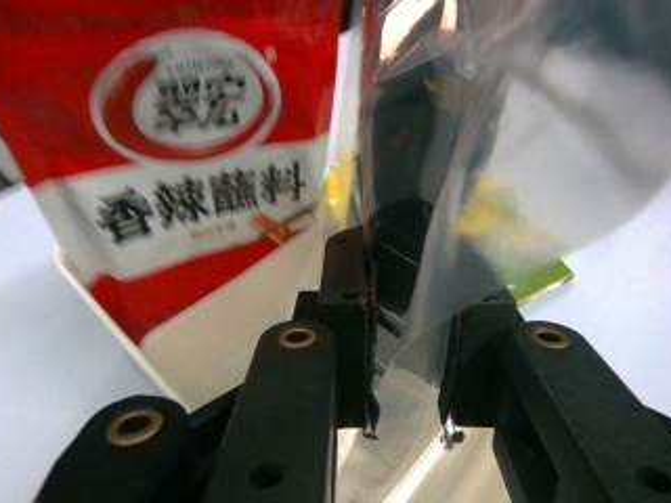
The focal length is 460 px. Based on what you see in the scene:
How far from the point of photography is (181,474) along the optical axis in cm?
5.6

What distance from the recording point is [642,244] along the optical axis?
0.376 meters

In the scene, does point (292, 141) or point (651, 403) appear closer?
point (292, 141)

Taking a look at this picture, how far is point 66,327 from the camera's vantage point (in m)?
0.298

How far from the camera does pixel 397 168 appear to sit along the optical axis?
86 mm

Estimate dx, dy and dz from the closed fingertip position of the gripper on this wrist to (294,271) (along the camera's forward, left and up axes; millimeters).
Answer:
(186, 41, -6)

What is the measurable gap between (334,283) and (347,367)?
16 millimetres

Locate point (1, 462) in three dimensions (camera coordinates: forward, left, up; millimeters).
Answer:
(244, 175, -111)

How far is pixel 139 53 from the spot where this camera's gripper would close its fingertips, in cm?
15.0

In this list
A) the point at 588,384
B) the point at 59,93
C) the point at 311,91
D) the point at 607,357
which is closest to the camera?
the point at 588,384

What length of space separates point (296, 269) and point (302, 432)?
244mm

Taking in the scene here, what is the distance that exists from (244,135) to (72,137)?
7.6cm

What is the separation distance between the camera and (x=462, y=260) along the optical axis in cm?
7.9

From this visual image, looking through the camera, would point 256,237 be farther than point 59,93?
Yes

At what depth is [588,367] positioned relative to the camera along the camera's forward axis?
6.5cm

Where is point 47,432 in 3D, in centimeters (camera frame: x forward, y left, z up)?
(25.5, 15.9, -10.0)

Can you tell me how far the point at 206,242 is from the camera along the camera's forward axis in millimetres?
260

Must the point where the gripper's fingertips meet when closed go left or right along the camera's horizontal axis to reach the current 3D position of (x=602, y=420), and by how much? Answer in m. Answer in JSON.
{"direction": "right", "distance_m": 0.018}

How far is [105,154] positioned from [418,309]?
18.1cm

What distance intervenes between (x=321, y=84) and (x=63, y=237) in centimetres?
14.7

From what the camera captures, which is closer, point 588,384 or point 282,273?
point 588,384

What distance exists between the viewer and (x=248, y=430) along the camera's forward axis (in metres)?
0.056

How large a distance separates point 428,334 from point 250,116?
17.8cm

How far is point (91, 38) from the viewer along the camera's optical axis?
6.93 inches

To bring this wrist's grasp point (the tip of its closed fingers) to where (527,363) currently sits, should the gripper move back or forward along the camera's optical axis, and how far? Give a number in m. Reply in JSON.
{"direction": "back", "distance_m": 0.045}

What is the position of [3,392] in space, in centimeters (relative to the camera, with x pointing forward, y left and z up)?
(26.8, 19.2, -8.2)

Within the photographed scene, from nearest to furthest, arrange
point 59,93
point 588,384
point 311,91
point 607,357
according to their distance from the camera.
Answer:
1. point 588,384
2. point 59,93
3. point 311,91
4. point 607,357
